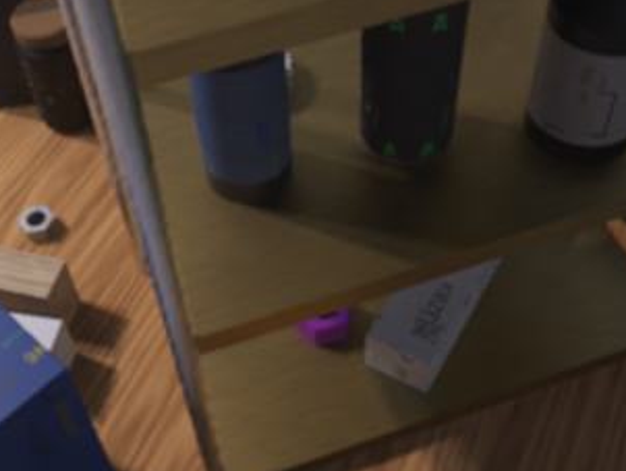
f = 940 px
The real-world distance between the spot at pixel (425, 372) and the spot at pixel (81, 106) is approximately 38.6 centimetres.
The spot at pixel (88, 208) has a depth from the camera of 77.6 centimetres.
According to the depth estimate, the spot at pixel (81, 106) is 80.7 centimetres from the camera.
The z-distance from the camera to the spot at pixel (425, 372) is 62.3 centimetres.
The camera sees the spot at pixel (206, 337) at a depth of 46.4 centimetres.
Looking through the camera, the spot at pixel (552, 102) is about 50.5 centimetres away.
